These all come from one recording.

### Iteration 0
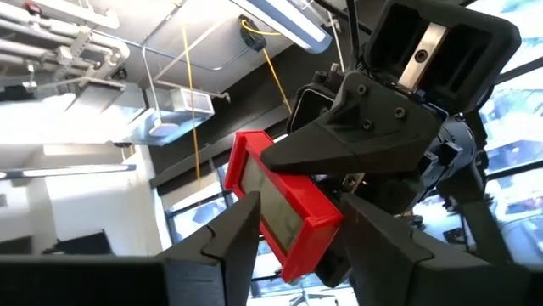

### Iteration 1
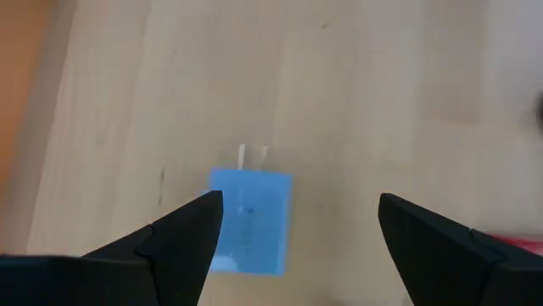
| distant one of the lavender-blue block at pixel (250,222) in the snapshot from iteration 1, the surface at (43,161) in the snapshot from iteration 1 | surface at (43,161) in the snapshot from iteration 1 |
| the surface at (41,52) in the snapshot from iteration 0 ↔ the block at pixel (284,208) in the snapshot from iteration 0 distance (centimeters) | 282 |
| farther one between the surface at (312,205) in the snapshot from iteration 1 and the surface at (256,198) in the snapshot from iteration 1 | surface at (312,205) in the snapshot from iteration 1 |
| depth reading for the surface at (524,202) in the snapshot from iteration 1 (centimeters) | 18 |
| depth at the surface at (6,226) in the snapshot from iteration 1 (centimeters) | 16 |
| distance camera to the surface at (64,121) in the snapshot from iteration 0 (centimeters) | 285 |
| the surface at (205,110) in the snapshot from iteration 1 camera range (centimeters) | 18 |
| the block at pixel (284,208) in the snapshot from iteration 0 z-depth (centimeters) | 11 |
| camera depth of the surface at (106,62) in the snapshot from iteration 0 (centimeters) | 238 |
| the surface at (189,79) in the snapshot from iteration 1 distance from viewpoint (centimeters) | 18 |
